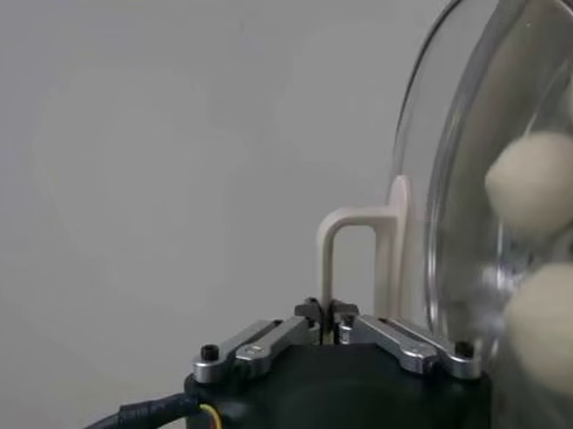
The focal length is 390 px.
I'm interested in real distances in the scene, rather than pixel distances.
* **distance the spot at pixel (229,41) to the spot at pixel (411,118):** 270 mm
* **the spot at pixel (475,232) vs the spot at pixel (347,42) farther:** the spot at pixel (347,42)
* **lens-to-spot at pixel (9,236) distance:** 581 mm
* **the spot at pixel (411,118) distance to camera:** 529 mm
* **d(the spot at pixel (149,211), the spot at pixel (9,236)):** 215 mm
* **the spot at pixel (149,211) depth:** 566 mm
